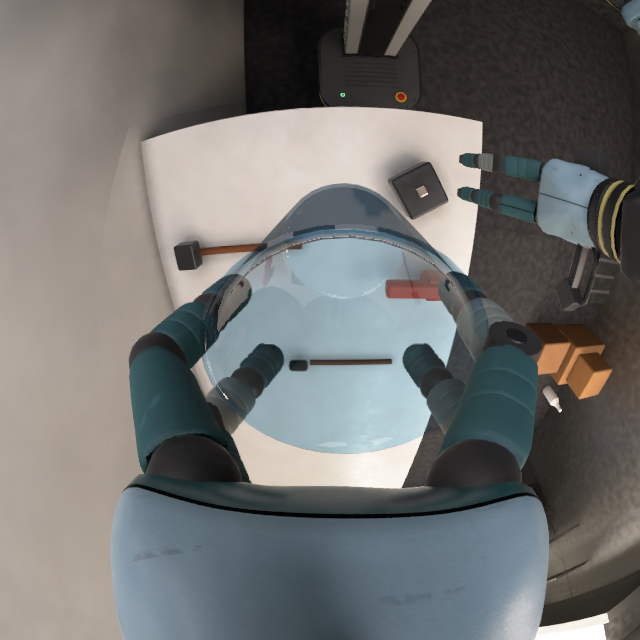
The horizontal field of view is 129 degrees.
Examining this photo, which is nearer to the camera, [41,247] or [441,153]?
[41,247]

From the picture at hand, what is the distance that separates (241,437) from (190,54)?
135.9 cm

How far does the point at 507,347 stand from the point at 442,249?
0.588 m

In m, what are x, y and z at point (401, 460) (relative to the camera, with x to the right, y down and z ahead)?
(0.332, 0.572, 1.024)

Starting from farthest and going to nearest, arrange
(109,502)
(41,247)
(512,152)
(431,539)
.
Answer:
(512,152) → (109,502) → (41,247) → (431,539)

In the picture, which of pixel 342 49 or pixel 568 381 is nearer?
pixel 342 49

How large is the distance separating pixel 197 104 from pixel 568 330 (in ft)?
8.544

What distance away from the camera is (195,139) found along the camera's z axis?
474 mm

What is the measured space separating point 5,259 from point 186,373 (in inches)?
16.68

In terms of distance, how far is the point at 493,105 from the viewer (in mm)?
1004

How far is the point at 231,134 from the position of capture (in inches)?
18.56

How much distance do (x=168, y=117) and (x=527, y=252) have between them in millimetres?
1925

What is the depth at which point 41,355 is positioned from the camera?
0.275 meters

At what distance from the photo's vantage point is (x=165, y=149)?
48.1 centimetres

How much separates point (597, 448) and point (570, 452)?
0.378 m

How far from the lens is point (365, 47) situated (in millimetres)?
714

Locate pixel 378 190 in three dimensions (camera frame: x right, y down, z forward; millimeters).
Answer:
(119, -262, 525)

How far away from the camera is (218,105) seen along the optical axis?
0.822 m

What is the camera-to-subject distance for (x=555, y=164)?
0.460 ft

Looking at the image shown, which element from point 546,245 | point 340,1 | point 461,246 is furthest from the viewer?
point 546,245

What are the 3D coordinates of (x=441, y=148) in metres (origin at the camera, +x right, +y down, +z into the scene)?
(0.247, -0.348, 0.465)

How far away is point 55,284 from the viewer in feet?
1.002

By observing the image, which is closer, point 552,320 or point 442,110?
point 442,110
